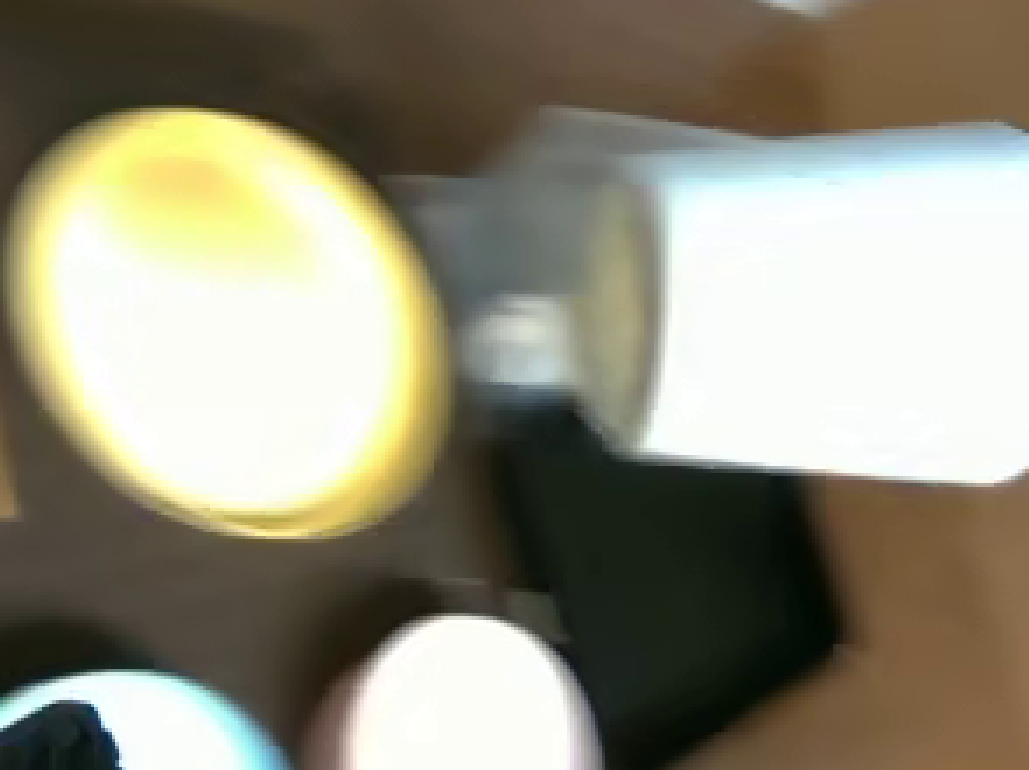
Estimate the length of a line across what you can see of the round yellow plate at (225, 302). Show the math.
Real size ≈ 17.9 cm
Edges: (229, 117), (229, 530)
Apparent size = 530 − 117 = 413 px
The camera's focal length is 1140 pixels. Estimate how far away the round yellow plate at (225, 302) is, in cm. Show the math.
Distance from the camera = focal length × real size / apparent size = 1140 × 17.9 / 413 = 49.4 cm
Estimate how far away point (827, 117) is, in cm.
109.3
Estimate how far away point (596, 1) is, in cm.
82.1
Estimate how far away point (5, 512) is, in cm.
38.6
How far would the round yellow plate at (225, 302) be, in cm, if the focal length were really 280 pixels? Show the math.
Distance from the camera = focal length × real size / apparent size = 280 × 17.9 / 413 = 12.1 cm
